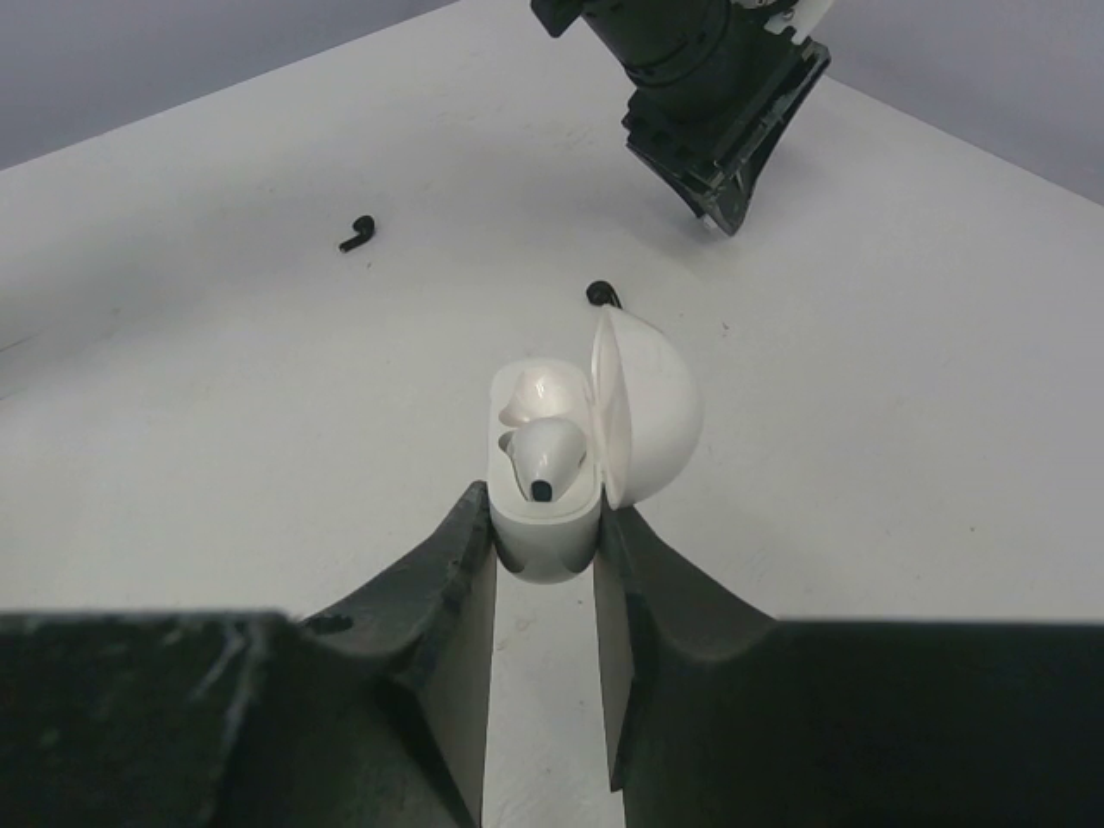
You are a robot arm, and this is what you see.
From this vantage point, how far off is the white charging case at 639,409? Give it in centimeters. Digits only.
11.1
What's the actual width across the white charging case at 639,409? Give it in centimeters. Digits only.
4.4
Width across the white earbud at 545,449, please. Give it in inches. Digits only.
0.5
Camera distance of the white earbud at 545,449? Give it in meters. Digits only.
0.117
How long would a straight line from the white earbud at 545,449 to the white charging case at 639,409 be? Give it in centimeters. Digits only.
1.8
